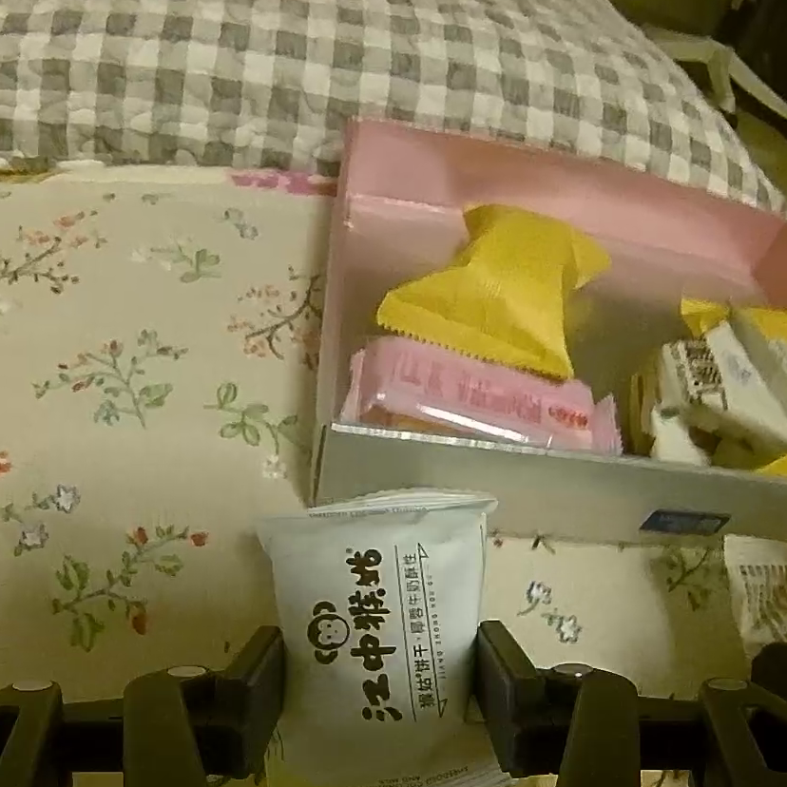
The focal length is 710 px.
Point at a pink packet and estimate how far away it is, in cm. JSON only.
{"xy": [408, 385], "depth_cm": 22.2}
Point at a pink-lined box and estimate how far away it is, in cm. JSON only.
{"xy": [408, 183], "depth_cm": 33.1}
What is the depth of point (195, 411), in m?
0.24
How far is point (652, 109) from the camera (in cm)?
35.6
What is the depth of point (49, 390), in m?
0.23
